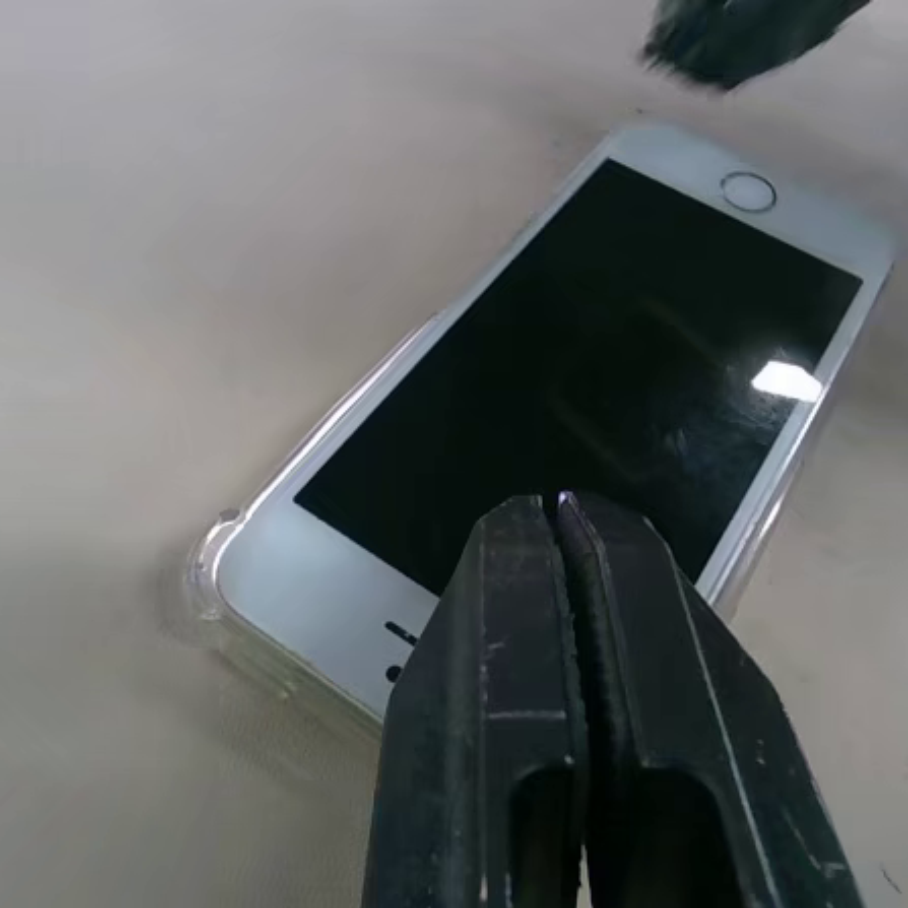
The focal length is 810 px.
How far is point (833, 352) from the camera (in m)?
0.128
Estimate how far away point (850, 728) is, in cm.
10.2
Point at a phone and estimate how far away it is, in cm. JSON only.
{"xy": [675, 391], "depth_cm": 12.1}
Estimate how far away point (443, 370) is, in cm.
11.8
